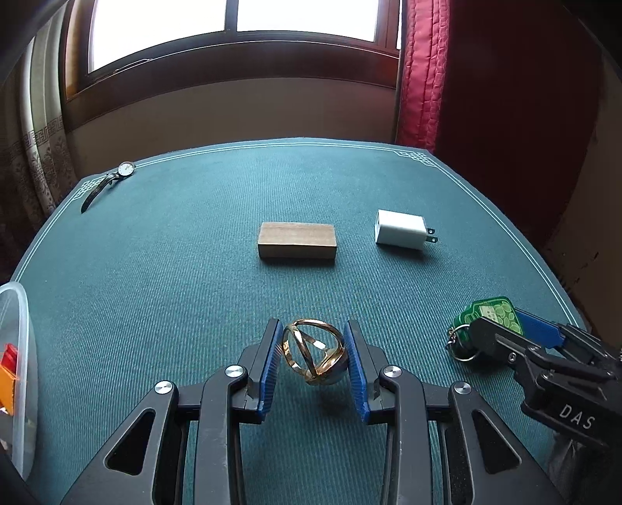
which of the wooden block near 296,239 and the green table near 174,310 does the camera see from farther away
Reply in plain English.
Between the wooden block near 296,239 and the green table near 174,310, the one lying at greater depth is the wooden block.
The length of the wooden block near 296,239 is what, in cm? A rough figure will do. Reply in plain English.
The longest visible dimension of the wooden block near 296,239 is 6cm.
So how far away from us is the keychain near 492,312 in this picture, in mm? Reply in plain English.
Along the camera's viewing axis, the keychain near 492,312 is 128mm out.
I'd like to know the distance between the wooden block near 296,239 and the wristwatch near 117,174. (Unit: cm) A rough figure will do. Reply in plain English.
As the crow flies, the wooden block near 296,239 to the wristwatch near 117,174 is 35cm.
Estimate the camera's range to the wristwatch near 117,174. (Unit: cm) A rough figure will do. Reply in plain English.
The camera is separated from the wristwatch near 117,174 by 27cm.
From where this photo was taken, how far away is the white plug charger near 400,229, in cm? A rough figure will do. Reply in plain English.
In camera coordinates, the white plug charger near 400,229 has a depth of 19cm.
